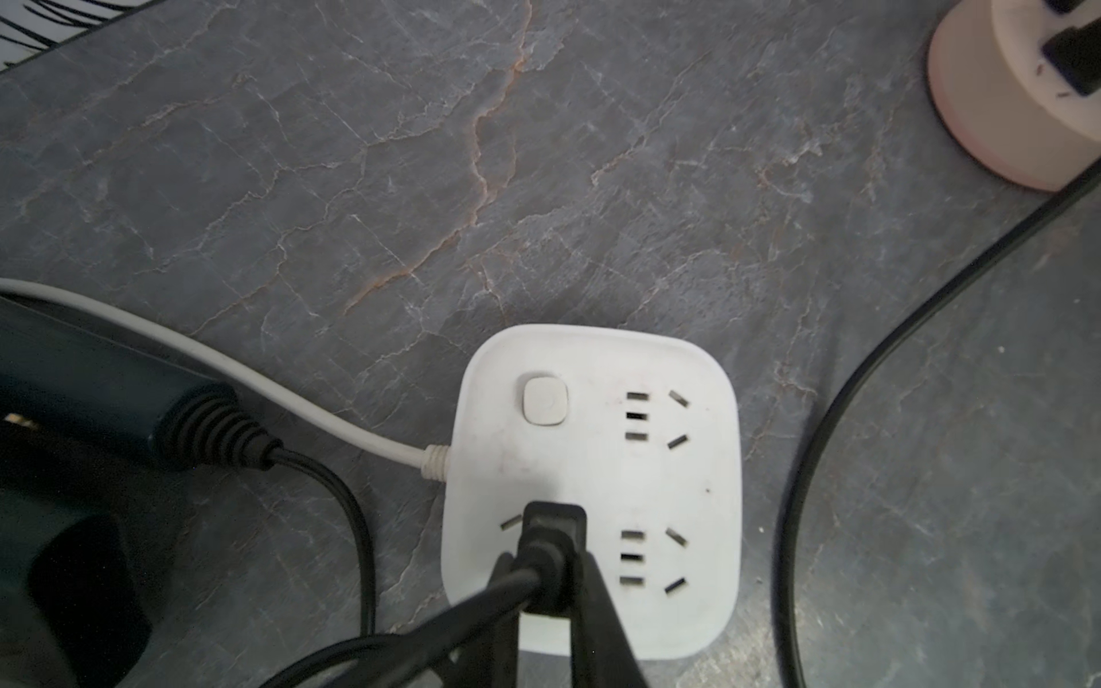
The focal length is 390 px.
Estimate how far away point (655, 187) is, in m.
0.180
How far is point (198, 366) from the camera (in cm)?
15.7
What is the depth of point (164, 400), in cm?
12.5
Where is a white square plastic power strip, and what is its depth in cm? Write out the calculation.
Pixel: (640, 454)
Endpoints: (447, 478), (741, 504)
Span in pixels = sqrt((741 - 447)^2 + (504 - 478)^2) = 295 px
Actual span: about 9.6 cm
Depth = focal length * actual span / span in pixels = 390 * 9.6 / 295 = 12.7 cm
